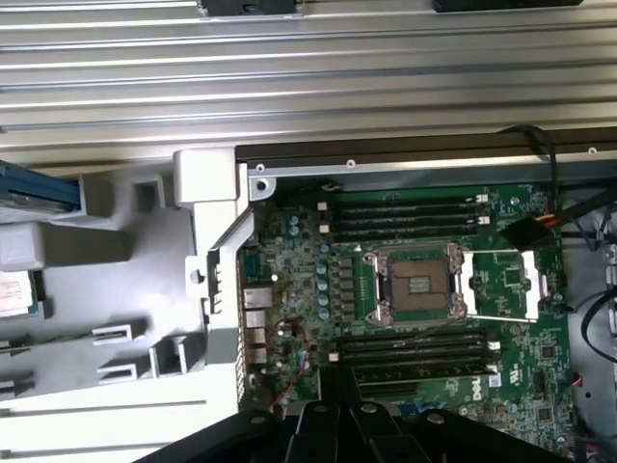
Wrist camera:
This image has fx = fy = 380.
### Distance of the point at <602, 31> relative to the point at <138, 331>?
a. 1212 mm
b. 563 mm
b. 563 mm

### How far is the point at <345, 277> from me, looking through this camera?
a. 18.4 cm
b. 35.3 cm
b. 35.3 cm

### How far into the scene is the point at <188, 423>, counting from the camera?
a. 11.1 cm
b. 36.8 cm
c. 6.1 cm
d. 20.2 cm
b. 36.8 cm

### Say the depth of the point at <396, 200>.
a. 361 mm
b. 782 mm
a. 361 mm

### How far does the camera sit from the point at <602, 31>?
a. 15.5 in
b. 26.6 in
a. 15.5 in

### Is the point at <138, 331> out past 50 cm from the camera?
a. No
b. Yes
a. No

